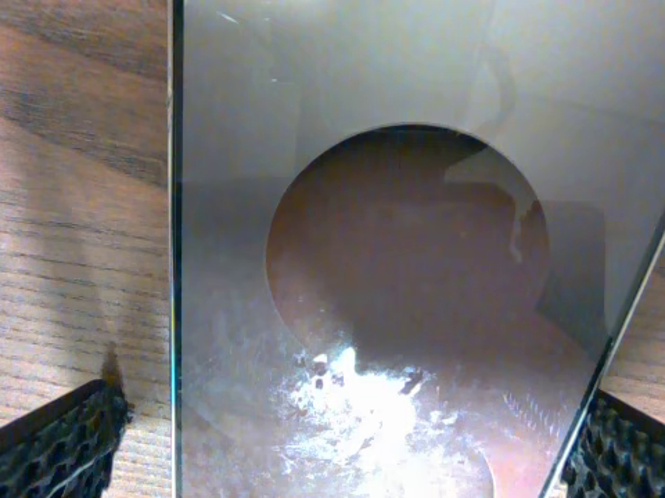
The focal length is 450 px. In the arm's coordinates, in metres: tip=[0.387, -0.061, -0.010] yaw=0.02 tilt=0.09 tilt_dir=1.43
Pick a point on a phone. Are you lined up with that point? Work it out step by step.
Phone: at (435, 158)
Spot straight below the gripper: (336, 408)
Gap right in the picture ~ 0.016 m
Gap up in the picture ~ 0.054 m
Picture right, in the arm's axes = (cos(yaw), sin(yaw)) = (cos(0.02), sin(0.02)) = (1.000, 0.020)
Picture up, in the arm's axes = (-sin(yaw), cos(yaw)) = (-0.020, 1.000)
Move = gap right * picture right + gap up * picture up = 0.016 * (1.000, 0.020) + 0.054 * (-0.020, 1.000) = (0.015, 0.054) m
Target = tip + move = (0.387, -0.061) + (0.015, 0.054) = (0.402, -0.007) m
Distance to move = sqrt(0.015**2 + 0.054**2) = 0.056 m
Lined up (within 0.02 m)? 0.056 >= 0.02, so no
